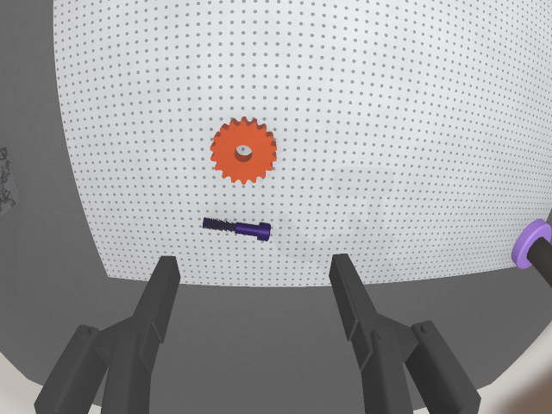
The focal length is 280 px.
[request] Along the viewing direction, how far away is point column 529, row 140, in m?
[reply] The depth is 0.243 m.
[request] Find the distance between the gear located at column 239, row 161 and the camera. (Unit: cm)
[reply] It's roughly 23.3 cm from the lens.
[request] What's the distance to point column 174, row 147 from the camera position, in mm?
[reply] It's about 242 mm away.
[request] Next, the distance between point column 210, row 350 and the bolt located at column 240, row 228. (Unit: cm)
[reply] Best guess: 211.0 cm.
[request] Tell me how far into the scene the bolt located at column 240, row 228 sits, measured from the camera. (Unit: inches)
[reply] It's roughly 10.7 in from the lens.
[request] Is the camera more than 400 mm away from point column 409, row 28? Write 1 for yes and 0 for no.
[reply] 0
